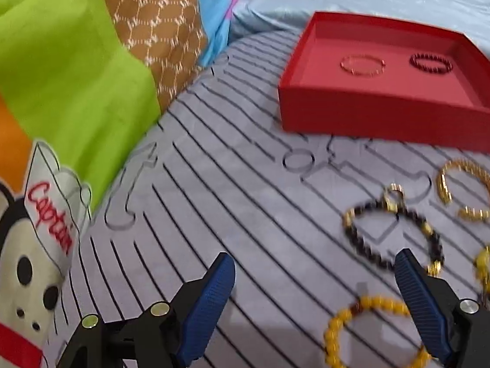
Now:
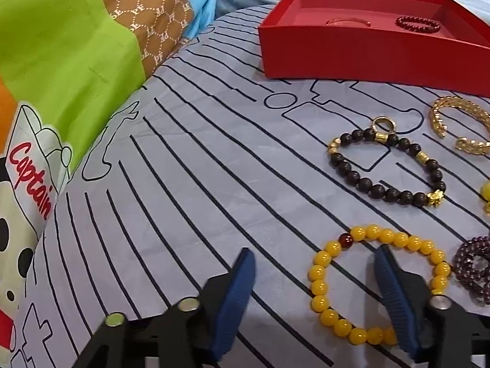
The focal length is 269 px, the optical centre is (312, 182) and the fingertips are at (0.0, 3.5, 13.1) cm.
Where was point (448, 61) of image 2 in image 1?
[458, 124]
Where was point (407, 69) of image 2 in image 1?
[418, 129]
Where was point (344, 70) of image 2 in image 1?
[359, 130]
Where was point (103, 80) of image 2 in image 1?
[120, 119]
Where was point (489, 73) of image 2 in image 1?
out of view
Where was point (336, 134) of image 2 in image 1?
[350, 203]
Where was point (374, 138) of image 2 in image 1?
[385, 209]
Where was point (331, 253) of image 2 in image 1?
[343, 318]
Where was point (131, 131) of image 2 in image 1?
[152, 180]
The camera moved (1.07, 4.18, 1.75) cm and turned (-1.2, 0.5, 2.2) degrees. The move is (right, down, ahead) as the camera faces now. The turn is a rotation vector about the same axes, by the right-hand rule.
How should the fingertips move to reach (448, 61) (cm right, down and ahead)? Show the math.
Match in image 1: (458, 124)
Lens distortion: too large to triangulate
Estimated depth ≈ 18.8 cm
Right of the camera ≈ 11.4 cm
Down from the camera ≈ -10.1 cm
From the fingertips = (right, down, depth) - fingertips = (11.4, -10.1, 18.8) - (0.0, 3.5, 13.1) = (11.4, -13.6, 5.7) cm
Between the fingers? no
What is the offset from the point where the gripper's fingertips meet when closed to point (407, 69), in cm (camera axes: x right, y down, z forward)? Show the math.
Match in image 1: (418, 129)
Lens distortion: too large to triangulate
Estimated depth ≈ 20.2 cm
Right of the camera ≈ 8.0 cm
Down from the camera ≈ -9.5 cm
From the fingertips = (right, down, depth) - fingertips = (8.0, -9.5, 20.2) - (0.0, 3.5, 13.1) = (8.0, -13.0, 7.1) cm
Between the fingers? no
